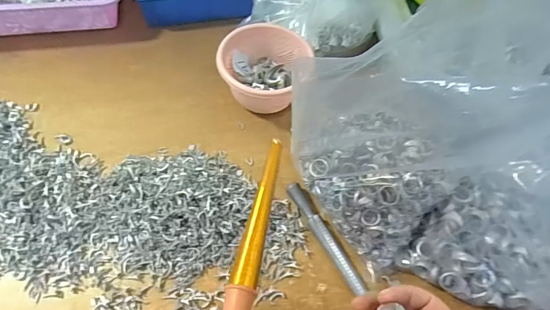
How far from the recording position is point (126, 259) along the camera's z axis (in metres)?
0.500

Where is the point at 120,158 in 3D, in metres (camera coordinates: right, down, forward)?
(-0.234, 0.005, 0.576)

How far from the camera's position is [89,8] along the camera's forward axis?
2.336 ft

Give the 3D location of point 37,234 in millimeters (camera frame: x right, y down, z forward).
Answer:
(-315, 105, 505)

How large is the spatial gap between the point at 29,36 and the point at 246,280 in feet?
2.106

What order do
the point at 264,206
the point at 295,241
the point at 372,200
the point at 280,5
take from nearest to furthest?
the point at 264,206, the point at 372,200, the point at 295,241, the point at 280,5

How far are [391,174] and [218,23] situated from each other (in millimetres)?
456

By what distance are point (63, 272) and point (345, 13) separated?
60.2cm

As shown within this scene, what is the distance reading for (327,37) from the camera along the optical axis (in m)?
0.681

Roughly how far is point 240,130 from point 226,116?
0.120 ft

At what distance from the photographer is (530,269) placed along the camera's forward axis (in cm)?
49.4

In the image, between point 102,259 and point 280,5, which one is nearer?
point 102,259

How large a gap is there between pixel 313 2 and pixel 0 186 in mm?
561

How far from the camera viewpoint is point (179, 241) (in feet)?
1.659

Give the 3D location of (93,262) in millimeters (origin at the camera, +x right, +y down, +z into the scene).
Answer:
(-238, 141, 499)

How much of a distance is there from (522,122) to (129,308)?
614 mm

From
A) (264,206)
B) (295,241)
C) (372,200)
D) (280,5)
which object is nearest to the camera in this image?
(264,206)

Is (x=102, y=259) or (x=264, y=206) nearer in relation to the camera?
(x=264, y=206)

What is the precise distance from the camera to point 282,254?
521 millimetres

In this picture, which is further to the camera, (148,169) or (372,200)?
(148,169)

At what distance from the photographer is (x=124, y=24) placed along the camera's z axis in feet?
2.339

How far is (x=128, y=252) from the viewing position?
1.651ft

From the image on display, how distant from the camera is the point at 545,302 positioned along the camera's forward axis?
0.471m
